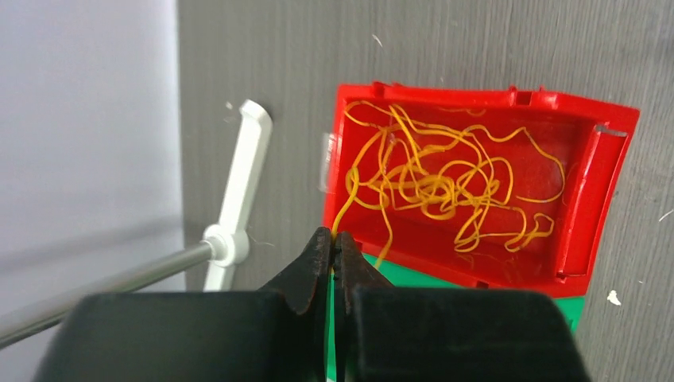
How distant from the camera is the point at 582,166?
0.203m

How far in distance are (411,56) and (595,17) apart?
5.02 inches

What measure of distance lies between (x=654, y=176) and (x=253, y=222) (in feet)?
1.242

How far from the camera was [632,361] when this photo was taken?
23.9cm

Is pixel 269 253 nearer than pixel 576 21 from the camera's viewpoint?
No

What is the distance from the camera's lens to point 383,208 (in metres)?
0.304

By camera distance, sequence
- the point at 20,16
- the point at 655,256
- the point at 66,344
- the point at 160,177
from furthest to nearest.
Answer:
the point at 160,177, the point at 20,16, the point at 655,256, the point at 66,344

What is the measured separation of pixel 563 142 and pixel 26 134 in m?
0.520

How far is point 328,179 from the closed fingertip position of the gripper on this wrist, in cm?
11.6

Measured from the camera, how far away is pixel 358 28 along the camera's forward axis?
0.317 m

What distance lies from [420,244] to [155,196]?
0.416 m

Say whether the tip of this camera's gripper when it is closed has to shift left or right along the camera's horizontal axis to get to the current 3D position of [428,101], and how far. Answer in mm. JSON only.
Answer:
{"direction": "right", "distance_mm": 59}

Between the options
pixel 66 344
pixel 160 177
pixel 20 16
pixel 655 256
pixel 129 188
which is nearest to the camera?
pixel 66 344

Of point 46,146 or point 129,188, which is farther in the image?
point 129,188

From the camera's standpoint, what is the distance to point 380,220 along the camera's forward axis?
0.299 metres

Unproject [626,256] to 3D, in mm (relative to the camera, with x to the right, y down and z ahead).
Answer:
(198, 43, 232)

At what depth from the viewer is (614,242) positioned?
0.769 ft

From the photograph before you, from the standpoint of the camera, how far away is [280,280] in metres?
0.090

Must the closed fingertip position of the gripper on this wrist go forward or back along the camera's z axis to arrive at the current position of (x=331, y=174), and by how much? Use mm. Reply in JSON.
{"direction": "forward", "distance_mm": 110}

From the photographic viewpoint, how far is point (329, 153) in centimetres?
26.5

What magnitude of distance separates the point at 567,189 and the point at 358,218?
152mm

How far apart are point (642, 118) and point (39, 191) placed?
0.568 metres

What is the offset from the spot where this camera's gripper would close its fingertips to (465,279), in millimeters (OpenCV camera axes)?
(83, 36, 65)

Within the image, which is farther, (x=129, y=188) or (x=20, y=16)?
(x=129, y=188)

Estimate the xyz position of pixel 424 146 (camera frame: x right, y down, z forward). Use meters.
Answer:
(0.072, -0.038, 0.283)

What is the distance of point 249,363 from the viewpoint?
0.031 metres

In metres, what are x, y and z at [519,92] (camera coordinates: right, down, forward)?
(0.100, -0.055, 0.186)
